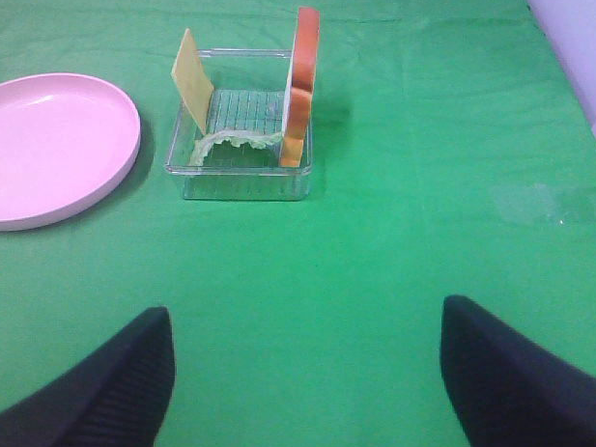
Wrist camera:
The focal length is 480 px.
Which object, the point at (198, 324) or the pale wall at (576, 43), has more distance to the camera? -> the pale wall at (576, 43)
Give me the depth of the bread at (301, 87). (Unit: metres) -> roughly 0.410 metres
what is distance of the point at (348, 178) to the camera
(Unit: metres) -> roughly 0.481 metres
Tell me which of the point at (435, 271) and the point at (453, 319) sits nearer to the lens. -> the point at (453, 319)
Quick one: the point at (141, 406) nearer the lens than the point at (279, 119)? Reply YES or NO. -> YES
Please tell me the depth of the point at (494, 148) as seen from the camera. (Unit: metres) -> roughly 0.511 metres
